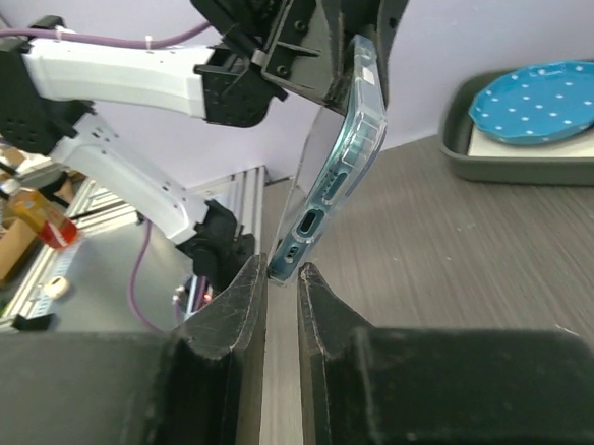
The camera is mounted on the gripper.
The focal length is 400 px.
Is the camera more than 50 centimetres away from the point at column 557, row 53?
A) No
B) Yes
B

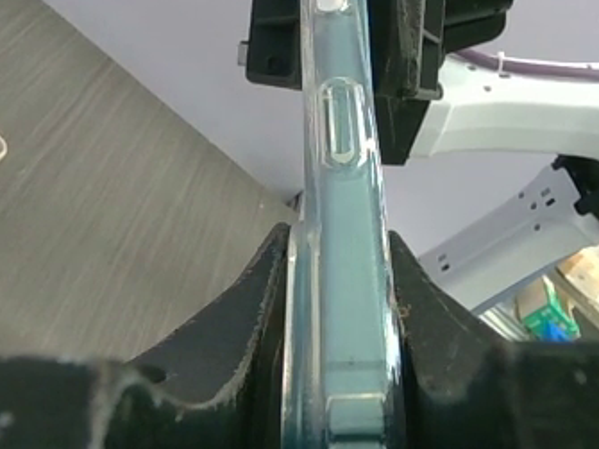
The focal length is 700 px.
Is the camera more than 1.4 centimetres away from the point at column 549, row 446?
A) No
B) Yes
B

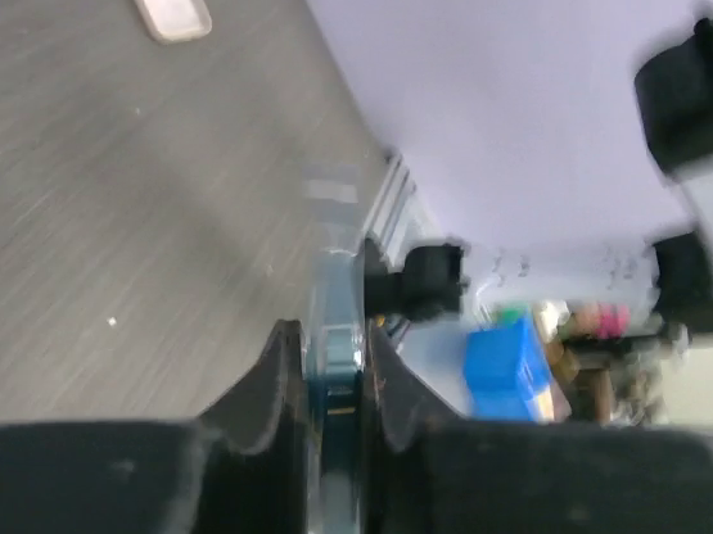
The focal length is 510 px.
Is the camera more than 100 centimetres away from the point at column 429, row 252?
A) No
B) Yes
A

